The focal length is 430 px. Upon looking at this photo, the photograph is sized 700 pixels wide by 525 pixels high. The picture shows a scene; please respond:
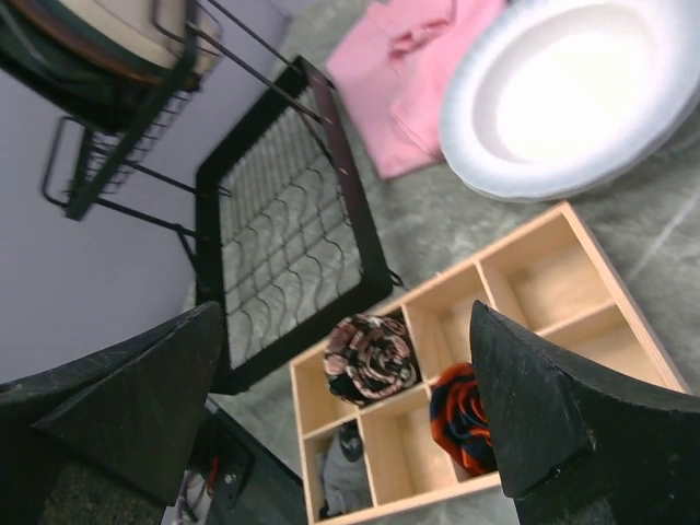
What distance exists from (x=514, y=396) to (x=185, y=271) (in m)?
0.805

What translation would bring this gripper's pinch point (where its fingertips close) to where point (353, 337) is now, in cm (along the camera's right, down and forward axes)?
(0.1, 5.1, 24.1)

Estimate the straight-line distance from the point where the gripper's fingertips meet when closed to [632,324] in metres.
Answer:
0.201

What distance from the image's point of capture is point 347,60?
24.76 inches

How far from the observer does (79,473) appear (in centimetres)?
7.5

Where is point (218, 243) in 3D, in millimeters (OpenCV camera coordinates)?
(-222, -27, 679)

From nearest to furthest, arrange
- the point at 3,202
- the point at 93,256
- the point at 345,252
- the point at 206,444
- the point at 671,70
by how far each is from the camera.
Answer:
the point at 671,70 → the point at 345,252 → the point at 206,444 → the point at 3,202 → the point at 93,256

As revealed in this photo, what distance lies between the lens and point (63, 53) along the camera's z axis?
35.8cm

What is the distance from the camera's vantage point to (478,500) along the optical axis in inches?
13.28

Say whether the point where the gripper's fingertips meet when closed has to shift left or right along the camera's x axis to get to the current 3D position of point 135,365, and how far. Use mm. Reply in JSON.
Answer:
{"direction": "left", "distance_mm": 43}

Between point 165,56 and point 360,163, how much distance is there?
25.3 centimetres

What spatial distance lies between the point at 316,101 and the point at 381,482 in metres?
0.437

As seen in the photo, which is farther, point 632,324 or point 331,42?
point 331,42

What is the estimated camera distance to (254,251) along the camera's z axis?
2.054 ft

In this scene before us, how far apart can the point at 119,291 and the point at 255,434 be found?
15.42 inches

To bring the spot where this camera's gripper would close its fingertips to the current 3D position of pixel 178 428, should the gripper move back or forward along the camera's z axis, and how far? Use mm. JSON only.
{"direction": "back", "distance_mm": 35}

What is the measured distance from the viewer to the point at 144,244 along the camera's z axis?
0.763 meters

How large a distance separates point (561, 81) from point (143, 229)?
68.6cm

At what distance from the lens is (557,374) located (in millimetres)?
83

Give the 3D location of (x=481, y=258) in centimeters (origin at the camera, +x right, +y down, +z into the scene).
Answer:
(9.7, -0.1, 33.8)

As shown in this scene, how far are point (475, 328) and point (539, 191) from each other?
0.227 metres

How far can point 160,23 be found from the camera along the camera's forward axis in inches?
15.30

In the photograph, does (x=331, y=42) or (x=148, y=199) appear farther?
(x=148, y=199)

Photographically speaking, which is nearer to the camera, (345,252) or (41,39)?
(41,39)

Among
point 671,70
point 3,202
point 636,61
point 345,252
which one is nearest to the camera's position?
point 671,70

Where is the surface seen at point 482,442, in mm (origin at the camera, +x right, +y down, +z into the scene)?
(88, 129, 302)

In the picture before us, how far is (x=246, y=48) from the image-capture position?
839mm
